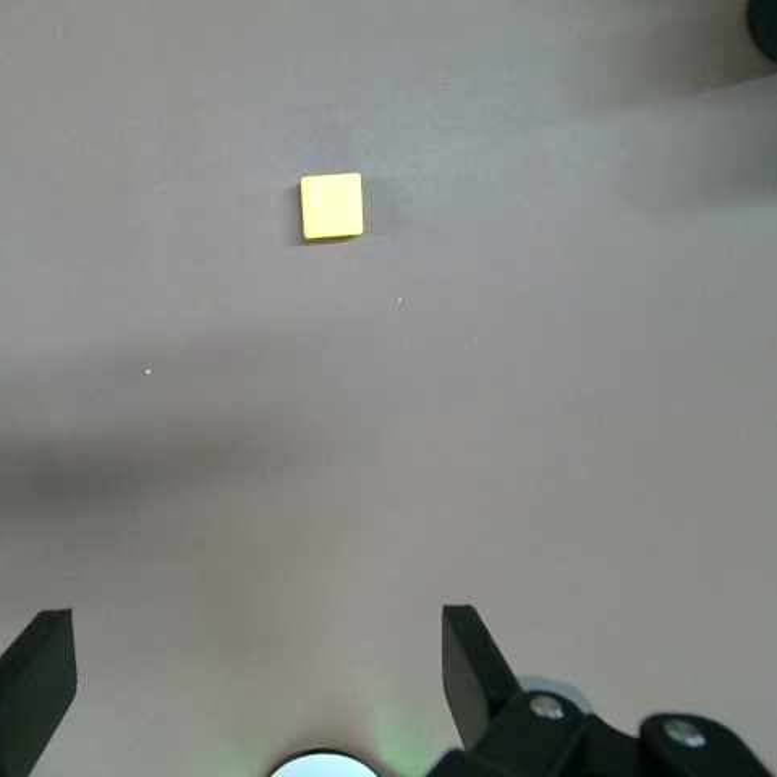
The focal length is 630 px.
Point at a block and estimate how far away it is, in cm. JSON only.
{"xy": [329, 204], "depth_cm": 51.1}
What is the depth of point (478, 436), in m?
0.607
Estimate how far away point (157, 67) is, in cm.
53.3
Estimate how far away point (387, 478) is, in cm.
61.7
